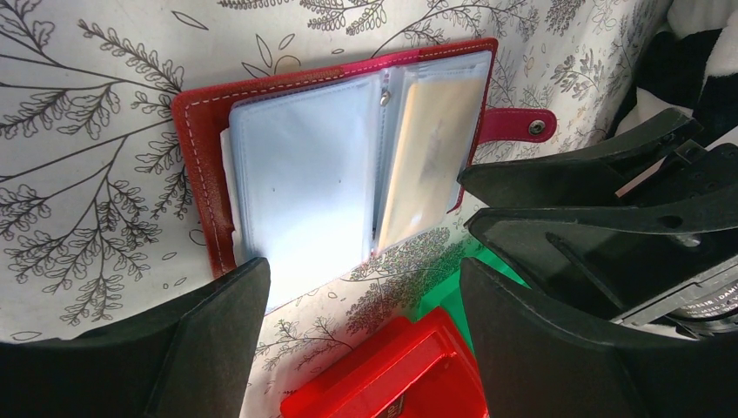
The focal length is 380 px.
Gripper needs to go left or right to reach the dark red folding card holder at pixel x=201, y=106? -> left
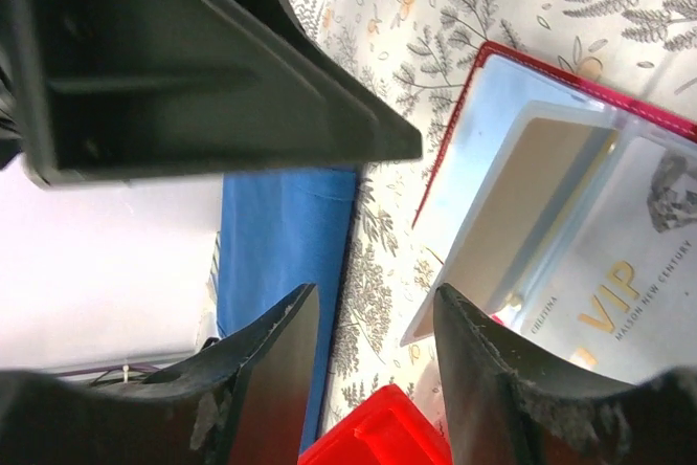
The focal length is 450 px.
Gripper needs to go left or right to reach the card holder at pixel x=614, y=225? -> right
